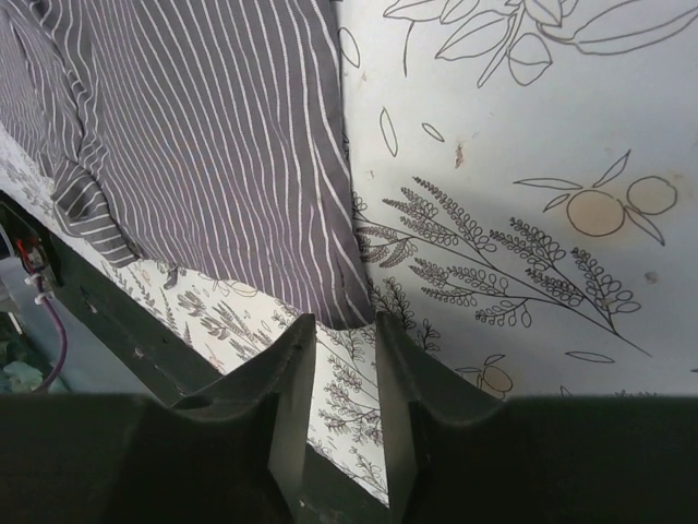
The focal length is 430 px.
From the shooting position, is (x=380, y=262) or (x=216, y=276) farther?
(x=216, y=276)

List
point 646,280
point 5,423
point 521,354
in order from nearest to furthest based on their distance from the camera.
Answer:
point 5,423 < point 646,280 < point 521,354

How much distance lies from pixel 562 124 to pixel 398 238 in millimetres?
56

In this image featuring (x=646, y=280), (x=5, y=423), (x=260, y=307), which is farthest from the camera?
(x=260, y=307)

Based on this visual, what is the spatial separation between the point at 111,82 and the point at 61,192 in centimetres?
8.1

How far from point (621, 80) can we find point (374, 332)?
107 millimetres

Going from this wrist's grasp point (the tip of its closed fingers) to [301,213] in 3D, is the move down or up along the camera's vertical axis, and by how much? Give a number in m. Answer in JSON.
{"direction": "up", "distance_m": 0.038}

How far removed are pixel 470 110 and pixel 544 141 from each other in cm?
1.9

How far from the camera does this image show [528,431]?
32mm

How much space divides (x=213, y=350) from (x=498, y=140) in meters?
0.216

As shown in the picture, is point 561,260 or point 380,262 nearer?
point 561,260

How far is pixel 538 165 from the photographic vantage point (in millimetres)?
97

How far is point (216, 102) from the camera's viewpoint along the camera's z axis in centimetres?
15.8

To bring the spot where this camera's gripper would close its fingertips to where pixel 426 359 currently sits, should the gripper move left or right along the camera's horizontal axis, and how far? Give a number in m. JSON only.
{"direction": "right", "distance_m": 0.019}

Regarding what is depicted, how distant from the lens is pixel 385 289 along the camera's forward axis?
14.5 cm

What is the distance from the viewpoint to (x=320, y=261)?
155 millimetres

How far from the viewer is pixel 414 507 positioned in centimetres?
6.9

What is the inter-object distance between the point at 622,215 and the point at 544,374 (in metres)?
0.051

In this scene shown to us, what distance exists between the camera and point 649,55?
77 millimetres

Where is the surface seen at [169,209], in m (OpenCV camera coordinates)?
(-0.091, -0.029, 0.215)

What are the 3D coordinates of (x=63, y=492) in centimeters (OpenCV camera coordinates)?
(-2.0, 1.6, 3.0)

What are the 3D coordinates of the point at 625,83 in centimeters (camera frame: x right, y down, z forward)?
(5.2, -3.5, 8.1)

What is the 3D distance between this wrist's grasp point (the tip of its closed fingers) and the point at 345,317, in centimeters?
1.2

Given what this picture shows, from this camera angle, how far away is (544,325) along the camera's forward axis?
11.3cm

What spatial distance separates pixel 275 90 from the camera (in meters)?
0.137

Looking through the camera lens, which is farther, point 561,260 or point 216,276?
point 216,276

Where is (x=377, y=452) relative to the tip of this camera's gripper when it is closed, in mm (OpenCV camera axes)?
(14, 65, 44)
